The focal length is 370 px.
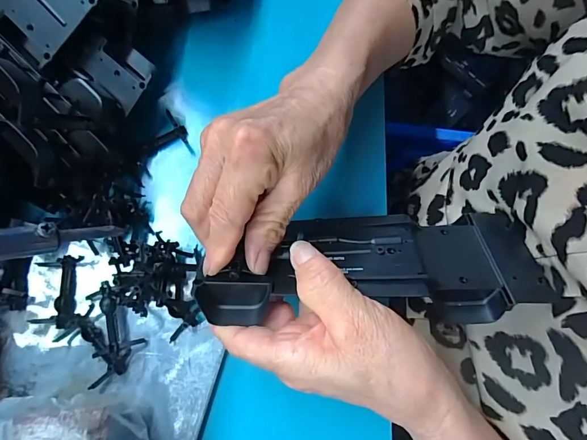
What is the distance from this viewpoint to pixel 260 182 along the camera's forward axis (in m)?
0.183

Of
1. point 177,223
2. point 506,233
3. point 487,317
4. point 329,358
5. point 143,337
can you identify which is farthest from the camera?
point 177,223

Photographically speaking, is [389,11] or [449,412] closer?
[449,412]

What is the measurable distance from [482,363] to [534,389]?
32 mm

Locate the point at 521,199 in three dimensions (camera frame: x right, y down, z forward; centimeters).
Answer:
(13.7, -1.2, 22.2)

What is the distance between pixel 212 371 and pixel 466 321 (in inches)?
6.54

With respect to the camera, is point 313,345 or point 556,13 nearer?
point 313,345

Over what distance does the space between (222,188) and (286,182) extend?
34mm

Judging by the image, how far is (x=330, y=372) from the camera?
0.580 ft

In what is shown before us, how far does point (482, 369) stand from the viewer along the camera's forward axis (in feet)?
0.780

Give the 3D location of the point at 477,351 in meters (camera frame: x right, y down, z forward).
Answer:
(0.120, 0.086, 0.243)

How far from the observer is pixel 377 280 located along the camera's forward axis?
0.208 m

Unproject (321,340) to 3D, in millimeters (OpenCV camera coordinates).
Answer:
(14, 62, 191)

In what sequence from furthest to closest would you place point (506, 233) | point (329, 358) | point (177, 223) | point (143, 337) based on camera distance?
point (177, 223)
point (143, 337)
point (506, 233)
point (329, 358)

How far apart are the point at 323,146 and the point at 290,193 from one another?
3.2 centimetres

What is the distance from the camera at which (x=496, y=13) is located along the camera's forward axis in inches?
10.31

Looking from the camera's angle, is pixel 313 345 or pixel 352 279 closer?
pixel 313 345

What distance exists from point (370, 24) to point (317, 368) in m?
0.216

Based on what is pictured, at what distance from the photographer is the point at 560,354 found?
0.202 metres

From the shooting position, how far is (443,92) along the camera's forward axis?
0.878 m

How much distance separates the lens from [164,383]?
25.3 centimetres

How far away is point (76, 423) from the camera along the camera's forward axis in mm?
197

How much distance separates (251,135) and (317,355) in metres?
0.112
